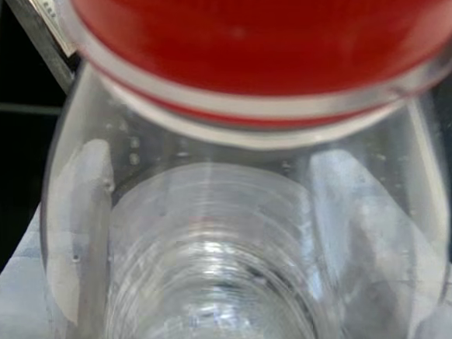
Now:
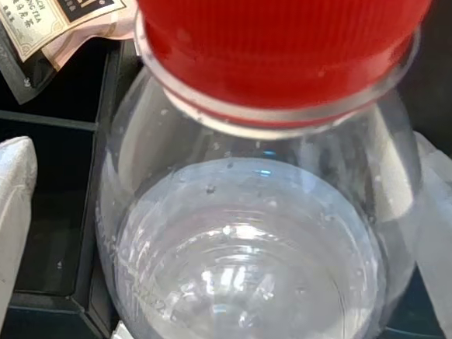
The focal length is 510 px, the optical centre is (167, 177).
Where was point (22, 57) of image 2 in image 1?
[67, 53]
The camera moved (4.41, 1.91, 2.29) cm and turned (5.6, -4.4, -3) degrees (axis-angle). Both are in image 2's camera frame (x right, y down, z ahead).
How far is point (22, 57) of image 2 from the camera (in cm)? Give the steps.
Same point in image 1: (67, 53)
Lens distortion: small
With the camera's turn undone = (67, 53) rotated by (-5.6, 4.4, 3) degrees = (114, 102)
Parallax in x = 114 - 22 = 92 px
Pixels from centre = 114 - 167 = -53 px
Depth = (focal length × move right - pixels from centre × move ahead) / parallax = (510 × 4.41 - (-53) × 2.29) / 92 = (2249.1 - (-121.37)) / 92 = 2370.47 / 92 = 25.8 cm
